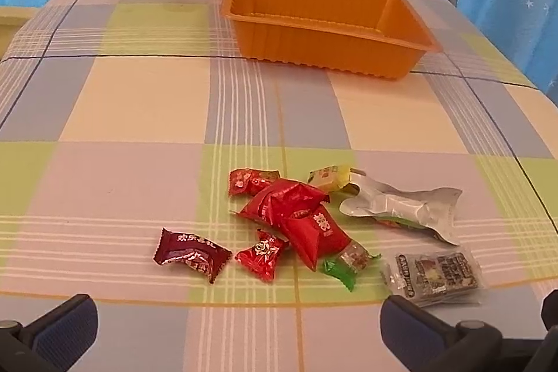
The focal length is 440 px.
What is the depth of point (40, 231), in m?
0.32
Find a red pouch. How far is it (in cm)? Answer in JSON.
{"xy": [314, 235], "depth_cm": 30.6}
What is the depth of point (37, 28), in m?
0.57
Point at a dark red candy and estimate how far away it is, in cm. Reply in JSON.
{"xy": [200, 254], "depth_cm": 30.5}
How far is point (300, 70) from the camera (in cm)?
52.5
